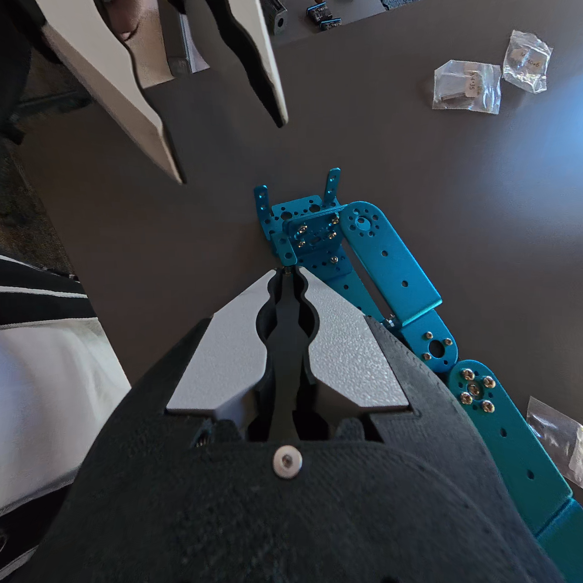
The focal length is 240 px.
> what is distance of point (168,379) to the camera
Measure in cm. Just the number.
7.2
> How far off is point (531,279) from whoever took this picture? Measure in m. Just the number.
0.196
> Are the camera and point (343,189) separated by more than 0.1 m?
yes
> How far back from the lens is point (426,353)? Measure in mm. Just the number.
113
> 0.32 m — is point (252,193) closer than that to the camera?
yes
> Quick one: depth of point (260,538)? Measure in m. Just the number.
0.041
